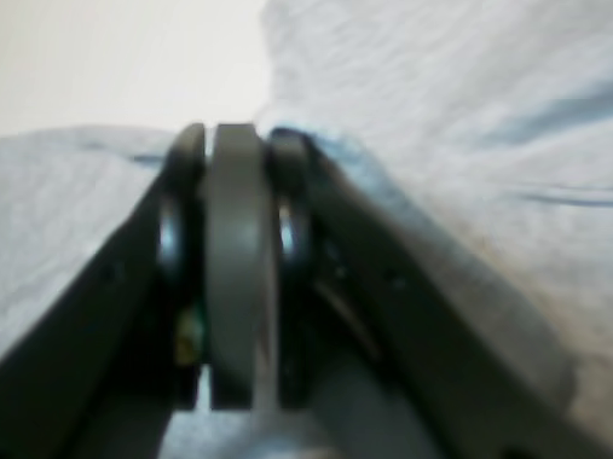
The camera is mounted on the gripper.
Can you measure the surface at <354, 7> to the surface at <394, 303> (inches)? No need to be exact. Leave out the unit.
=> 10
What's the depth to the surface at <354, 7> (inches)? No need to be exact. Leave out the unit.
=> 12
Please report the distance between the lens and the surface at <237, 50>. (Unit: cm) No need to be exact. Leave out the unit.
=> 34
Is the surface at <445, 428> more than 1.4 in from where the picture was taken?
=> Yes.
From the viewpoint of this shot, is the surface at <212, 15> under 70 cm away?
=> Yes.
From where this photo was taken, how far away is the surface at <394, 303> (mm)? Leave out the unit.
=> 79
